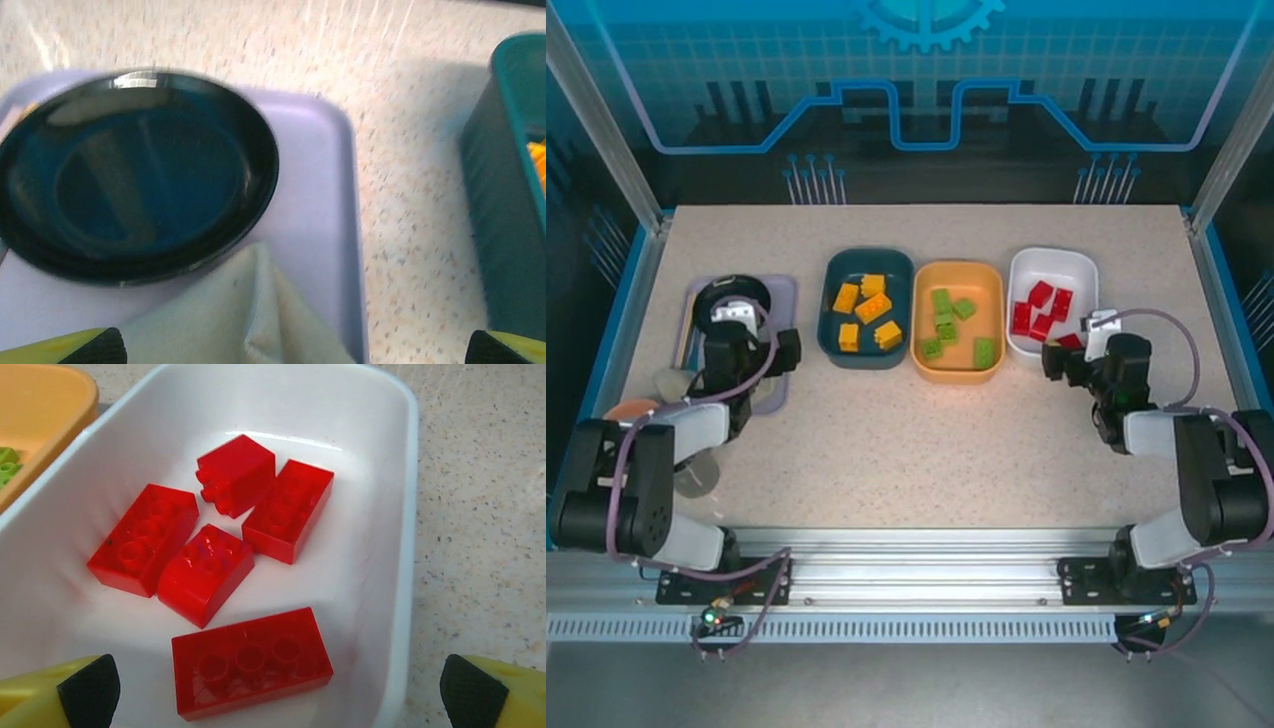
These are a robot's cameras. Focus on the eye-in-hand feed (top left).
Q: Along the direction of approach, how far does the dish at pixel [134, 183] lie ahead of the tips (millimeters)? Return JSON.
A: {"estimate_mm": 116}
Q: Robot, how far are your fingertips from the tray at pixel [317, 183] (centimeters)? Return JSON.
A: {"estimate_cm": 13.7}
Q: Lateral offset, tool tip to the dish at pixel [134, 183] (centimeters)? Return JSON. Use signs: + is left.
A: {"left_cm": 9.0}
